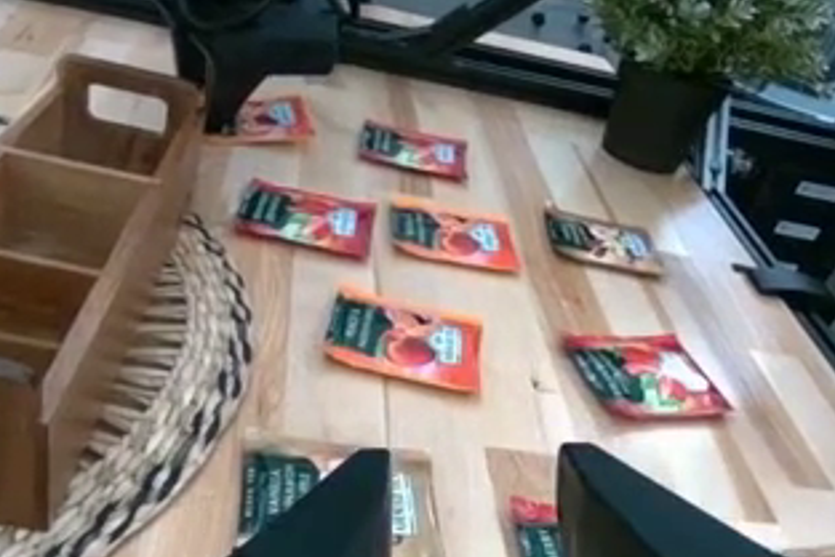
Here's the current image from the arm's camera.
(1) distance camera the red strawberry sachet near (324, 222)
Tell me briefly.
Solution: Around 49.1 cm.
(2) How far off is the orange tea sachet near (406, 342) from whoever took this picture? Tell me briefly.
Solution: Roughly 41.9 cm.
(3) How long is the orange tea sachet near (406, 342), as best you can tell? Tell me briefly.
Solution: Looks like 7.5 cm.
